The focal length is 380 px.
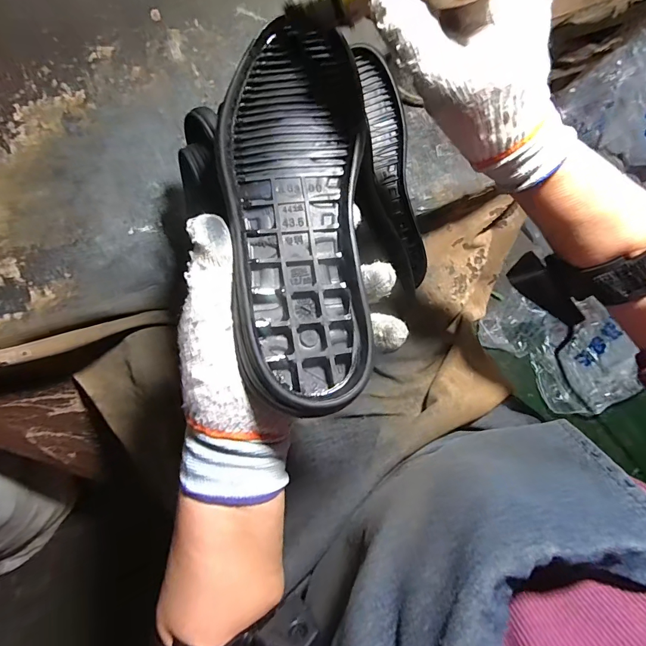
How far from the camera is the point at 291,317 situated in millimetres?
235

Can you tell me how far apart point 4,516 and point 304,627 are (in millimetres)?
802

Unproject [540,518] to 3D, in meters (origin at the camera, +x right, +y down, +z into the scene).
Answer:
(0.110, 0.096, 0.198)

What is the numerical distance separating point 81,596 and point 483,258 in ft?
4.029

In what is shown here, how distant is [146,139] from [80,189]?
0.105m

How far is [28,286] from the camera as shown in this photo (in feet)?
1.476

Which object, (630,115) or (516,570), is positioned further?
(630,115)

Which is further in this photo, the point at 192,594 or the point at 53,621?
the point at 53,621

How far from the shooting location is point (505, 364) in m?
0.950

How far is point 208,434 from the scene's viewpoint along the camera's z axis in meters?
0.232

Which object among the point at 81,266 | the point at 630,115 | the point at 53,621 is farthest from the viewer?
the point at 53,621

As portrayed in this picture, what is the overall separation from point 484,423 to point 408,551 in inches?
8.76

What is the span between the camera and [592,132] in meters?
0.908

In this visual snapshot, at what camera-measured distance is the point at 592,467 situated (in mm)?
250

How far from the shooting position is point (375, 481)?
1.239ft

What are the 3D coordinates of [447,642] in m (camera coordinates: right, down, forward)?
(0.055, 0.137, 0.179)

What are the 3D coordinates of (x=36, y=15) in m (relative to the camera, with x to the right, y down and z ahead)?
(-0.410, -0.443, 0.503)

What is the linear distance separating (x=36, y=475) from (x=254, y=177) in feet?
2.934

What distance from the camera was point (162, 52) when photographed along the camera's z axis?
1.597 ft

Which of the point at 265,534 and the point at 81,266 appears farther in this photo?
the point at 81,266

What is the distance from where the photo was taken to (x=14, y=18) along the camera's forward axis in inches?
19.74

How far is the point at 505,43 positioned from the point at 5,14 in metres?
0.697

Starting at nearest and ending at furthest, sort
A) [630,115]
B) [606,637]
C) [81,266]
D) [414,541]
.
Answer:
[606,637] → [414,541] → [81,266] → [630,115]
